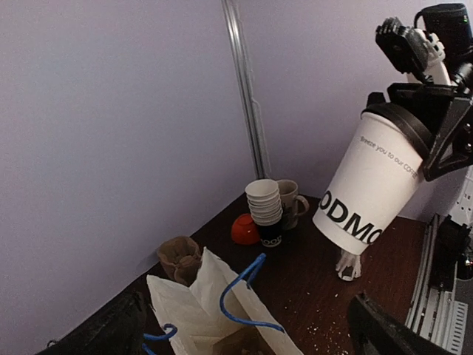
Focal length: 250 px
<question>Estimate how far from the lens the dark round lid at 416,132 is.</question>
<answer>16.1 centimetres</answer>
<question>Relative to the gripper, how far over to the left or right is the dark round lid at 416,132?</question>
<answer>13.4 centimetres to the right</answer>
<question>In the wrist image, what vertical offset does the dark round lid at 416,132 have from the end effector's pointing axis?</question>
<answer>5.6 centimetres up</answer>
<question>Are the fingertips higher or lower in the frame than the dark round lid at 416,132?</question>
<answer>lower</answer>
